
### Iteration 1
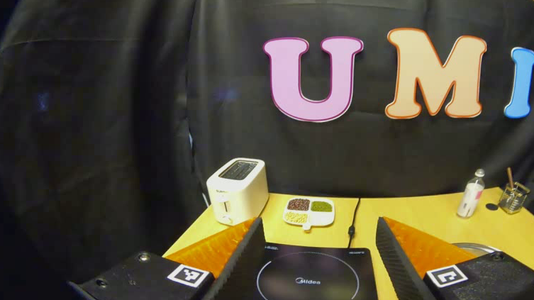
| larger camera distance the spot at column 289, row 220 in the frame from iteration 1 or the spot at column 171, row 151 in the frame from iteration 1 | The spot at column 171, row 151 in the frame from iteration 1. |

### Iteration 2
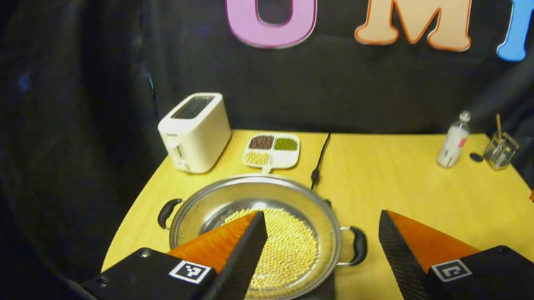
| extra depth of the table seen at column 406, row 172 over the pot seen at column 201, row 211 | 0.112m. |

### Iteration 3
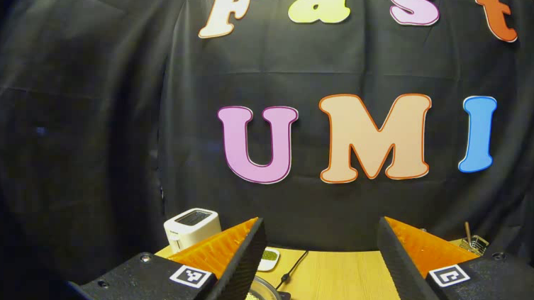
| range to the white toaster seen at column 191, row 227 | 0.640m. |
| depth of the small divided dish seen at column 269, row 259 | 0.699m. |
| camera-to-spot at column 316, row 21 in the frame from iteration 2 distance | 0.471m. |
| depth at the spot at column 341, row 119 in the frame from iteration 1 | 0.652m. |
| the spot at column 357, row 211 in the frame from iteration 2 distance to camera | 0.456m. |
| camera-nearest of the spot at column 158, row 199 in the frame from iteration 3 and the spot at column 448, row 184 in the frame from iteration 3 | The spot at column 448, row 184 in the frame from iteration 3. |
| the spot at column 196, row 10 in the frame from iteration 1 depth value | 0.689m. |
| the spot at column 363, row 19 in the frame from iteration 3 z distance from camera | 0.574m. |
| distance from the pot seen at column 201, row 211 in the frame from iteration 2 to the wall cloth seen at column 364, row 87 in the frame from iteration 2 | 0.539m. |
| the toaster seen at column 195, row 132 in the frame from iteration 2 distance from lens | 0.519m. |
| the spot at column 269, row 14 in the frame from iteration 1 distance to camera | 0.606m. |
